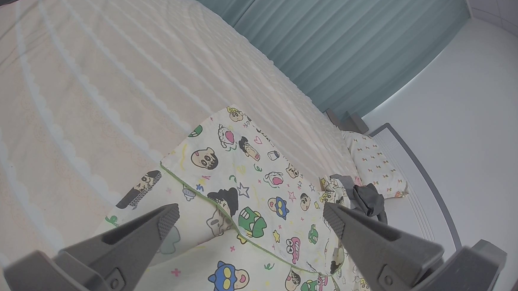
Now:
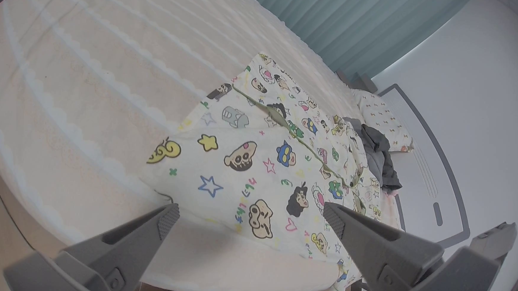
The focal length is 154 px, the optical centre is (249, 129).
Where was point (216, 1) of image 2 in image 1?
[191, 39]
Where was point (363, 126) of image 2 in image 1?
[356, 187]
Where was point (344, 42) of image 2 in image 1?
[334, 81]
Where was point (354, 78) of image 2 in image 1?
[345, 117]
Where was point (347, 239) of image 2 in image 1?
on the gripper
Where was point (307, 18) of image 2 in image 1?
[297, 57]
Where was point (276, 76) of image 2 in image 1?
[243, 140]
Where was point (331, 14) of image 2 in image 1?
[322, 53]
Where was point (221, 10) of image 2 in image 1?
[193, 50]
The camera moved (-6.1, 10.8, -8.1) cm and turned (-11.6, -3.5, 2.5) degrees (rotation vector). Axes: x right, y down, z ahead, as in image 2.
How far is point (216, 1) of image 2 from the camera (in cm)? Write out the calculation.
Same point in image 1: (191, 39)
Lens distortion: too large to triangulate
Depth by eye ≈ 48.3 cm
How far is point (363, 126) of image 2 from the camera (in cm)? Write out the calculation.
Same point in image 1: (356, 187)
Lens distortion: too large to triangulate
Depth by eye ≈ 55.5 cm
